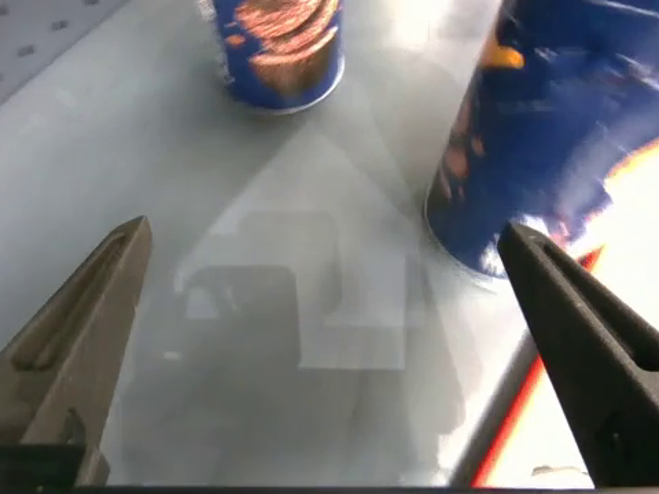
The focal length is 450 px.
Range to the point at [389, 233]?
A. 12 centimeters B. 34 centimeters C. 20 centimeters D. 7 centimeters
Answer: C
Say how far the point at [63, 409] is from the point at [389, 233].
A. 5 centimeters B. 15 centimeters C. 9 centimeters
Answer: B
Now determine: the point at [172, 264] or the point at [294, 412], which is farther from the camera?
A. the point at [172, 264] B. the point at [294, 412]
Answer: A
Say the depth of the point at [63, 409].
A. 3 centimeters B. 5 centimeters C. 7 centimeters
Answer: C
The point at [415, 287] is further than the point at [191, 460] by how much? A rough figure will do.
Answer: 3 centimeters.
